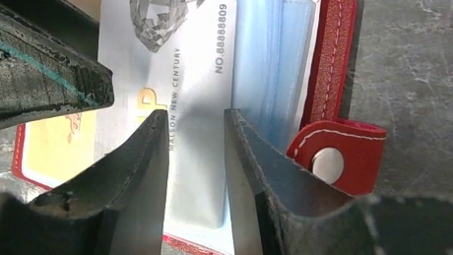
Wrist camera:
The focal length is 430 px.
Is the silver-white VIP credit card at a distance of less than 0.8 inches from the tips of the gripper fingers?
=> no
